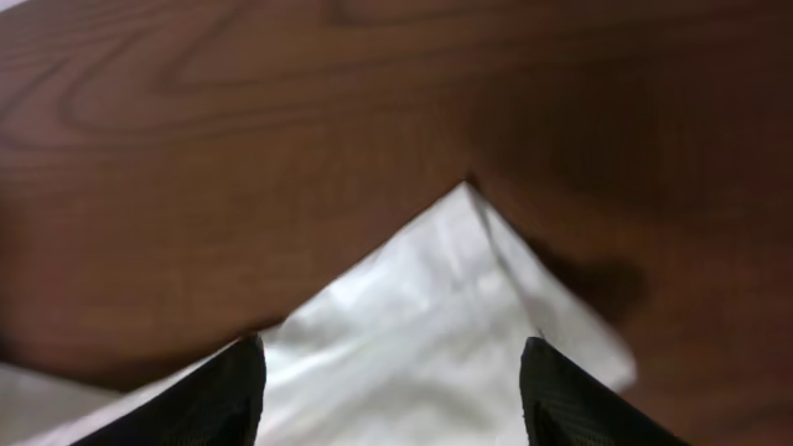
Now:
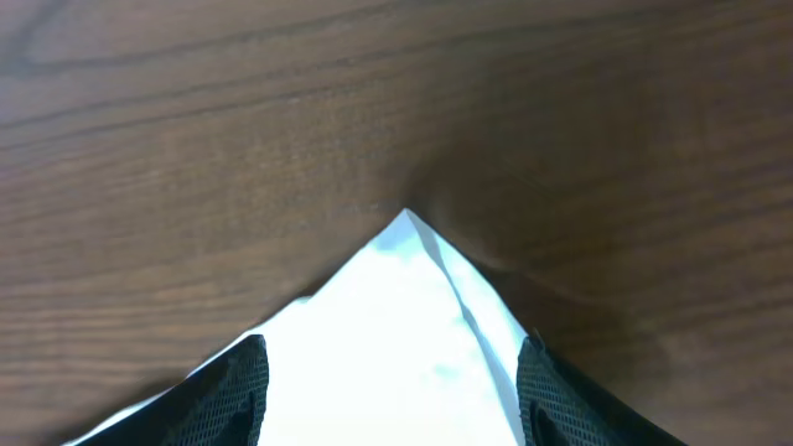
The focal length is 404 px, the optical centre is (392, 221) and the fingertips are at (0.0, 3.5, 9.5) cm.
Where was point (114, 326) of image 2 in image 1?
[232, 279]
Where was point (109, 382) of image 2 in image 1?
[226, 321]
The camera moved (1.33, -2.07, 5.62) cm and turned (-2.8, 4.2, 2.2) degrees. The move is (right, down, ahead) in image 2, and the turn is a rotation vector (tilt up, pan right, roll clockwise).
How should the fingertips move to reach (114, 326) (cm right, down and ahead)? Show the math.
Match in image 1: (232, 279)
Lens distortion: small
With the camera's turn undone = (232, 279) rotated by (2.8, -4.2, -2.2) degrees = (200, 267)
Parallax in x = 200 - 114 = 86 px
Pixels from centre = 200 - 392 = -192 px
Depth = (focal length × move right - pixels from centre × move ahead) / parallax = (404 × 1.33 - (-192) × 5.62) / 86 = (537.32 - (-1079.04)) / 86 = 1616.36 / 86 = 18.8 cm
Right of the camera ≈ -13.1 cm
Down from the camera ≈ 5.0 cm
Offset = (right, down, depth) - fingertips = (-13.1, 5.0, 18.8) - (0.0, 3.5, 9.5) = (-13.1, 1.5, 9.3) cm
Between the fingers? no
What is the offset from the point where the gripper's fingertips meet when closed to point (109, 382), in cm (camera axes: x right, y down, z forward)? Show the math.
Match in image 1: (226, 321)
Lens distortion: small
With the camera's turn undone = (226, 321) rotated by (2.8, -4.2, -2.2) degrees = (196, 310)
Parallax in x = 196 - 109 = 87 px
Pixels from centre = 196 - 392 = -196 px
Depth = (focal length × move right - pixels from centre × move ahead) / parallax = (404 × 1.33 - (-196) × 5.62) / 87 = (537.32 - (-1101.52)) / 87 = 1638.84 / 87 = 18.8 cm
Right of the camera ≈ -13.4 cm
Down from the camera ≈ 7.6 cm
Offset = (right, down, depth) - fingertips = (-13.4, 7.6, 18.8) - (0.0, 3.5, 9.5) = (-13.4, 4.1, 9.3) cm
Between the fingers? no
